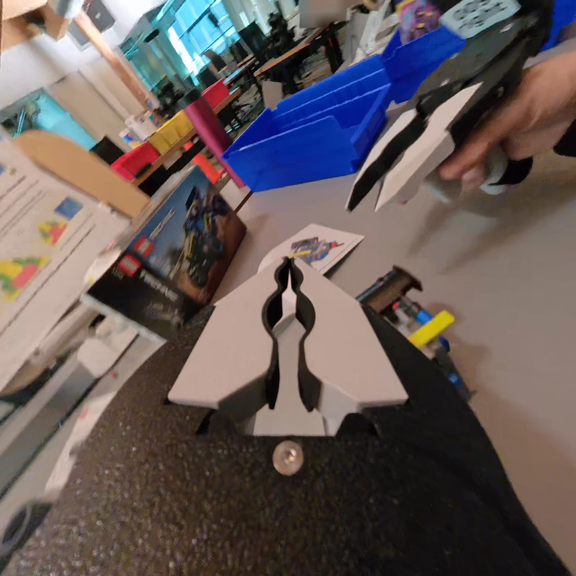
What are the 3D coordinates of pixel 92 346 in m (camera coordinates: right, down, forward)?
(-0.383, 0.114, 0.495)

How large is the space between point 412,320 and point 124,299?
30.6 centimetres

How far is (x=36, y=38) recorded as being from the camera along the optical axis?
4.593m

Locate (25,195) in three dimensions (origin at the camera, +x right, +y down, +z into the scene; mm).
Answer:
(-368, -129, 352)

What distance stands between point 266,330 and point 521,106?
0.236m

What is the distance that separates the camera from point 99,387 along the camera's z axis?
404 mm

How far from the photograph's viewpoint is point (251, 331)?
85mm

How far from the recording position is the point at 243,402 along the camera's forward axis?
0.067 meters

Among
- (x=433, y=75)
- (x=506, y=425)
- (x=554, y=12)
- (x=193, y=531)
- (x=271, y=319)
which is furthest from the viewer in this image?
(x=554, y=12)

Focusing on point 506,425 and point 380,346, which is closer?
point 380,346

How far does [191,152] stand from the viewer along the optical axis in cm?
181.8

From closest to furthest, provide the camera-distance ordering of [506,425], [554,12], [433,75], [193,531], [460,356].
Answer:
[193,531], [506,425], [460,356], [433,75], [554,12]

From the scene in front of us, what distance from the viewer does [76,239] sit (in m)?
0.371

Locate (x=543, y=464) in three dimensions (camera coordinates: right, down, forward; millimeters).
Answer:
(144, 100, 141)

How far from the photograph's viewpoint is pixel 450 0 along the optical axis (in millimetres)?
175

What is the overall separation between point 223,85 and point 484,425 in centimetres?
245.9

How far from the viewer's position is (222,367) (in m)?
0.073

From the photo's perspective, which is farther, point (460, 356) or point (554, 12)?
point (554, 12)

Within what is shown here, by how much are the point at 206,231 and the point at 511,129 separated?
1.211 feet

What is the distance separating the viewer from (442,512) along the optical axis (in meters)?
0.043

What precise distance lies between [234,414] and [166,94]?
2691 millimetres

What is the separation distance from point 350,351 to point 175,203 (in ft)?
1.185

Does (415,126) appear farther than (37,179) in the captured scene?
No
